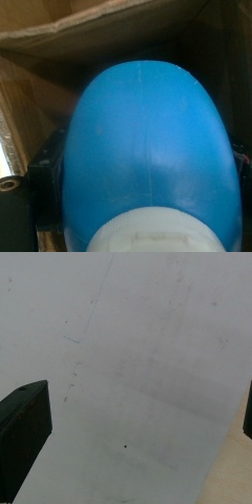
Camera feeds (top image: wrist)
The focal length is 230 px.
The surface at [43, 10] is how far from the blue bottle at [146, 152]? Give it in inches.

Roughly 5.3 inches.

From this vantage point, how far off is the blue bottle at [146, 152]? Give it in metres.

Roughly 0.067 metres.

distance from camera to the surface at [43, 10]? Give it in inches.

Roughly 5.9 inches.

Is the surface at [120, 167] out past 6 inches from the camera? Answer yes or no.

No.

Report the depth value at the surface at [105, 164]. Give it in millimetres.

Roughly 68 millimetres.

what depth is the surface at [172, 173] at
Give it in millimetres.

Roughly 65 millimetres.

